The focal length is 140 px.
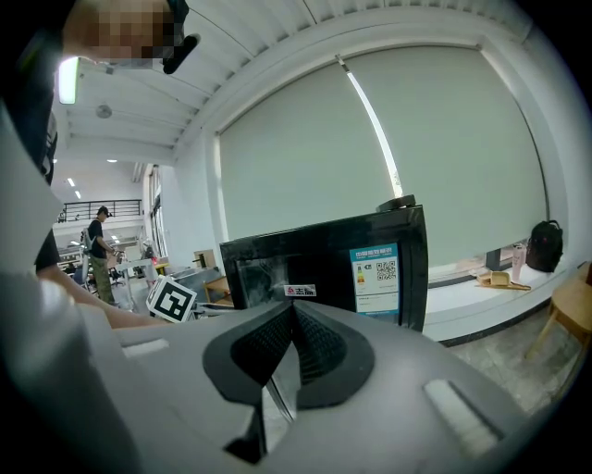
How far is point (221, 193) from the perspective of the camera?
5.161 feet

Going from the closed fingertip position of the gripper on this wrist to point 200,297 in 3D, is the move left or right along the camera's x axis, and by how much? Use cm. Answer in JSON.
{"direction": "left", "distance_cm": 90.6}

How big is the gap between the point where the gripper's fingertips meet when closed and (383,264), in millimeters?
145

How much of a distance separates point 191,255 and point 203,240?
0.55 meters

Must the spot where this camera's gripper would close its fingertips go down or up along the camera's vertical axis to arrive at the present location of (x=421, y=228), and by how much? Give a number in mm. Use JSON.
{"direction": "up", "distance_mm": 61}

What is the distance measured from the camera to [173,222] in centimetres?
209.6

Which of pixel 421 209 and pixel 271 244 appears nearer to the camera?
pixel 421 209

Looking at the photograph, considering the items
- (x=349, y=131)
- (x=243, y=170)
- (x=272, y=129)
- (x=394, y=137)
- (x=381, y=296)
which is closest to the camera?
(x=381, y=296)

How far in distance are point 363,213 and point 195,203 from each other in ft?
6.32

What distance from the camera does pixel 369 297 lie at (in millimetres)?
183

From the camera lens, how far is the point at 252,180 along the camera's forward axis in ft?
4.43

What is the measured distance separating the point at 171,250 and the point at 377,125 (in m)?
3.65

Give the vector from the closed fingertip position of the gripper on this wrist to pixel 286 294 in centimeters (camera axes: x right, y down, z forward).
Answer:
(-0.7, 5.7, 13.8)

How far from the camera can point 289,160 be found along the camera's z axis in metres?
1.15

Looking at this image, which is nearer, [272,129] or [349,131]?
[349,131]

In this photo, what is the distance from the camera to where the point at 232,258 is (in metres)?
0.29

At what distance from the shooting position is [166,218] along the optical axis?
2.34 meters

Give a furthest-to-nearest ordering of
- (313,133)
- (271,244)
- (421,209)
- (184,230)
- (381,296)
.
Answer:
(184,230) → (313,133) → (271,244) → (381,296) → (421,209)

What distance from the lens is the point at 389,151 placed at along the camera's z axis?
2.588ft

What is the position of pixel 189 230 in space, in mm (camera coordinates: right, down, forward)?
(-1524, -52, 1765)

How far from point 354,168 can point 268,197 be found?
0.78 meters

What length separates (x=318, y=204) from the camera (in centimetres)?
108.6

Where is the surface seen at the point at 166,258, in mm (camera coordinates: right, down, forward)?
(-3078, 588, 2690)

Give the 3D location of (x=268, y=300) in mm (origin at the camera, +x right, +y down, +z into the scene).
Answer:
(-51, 132, 264)

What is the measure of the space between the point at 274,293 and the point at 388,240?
0.702 feet

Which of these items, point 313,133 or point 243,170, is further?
point 243,170

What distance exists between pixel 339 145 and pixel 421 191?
0.68 metres
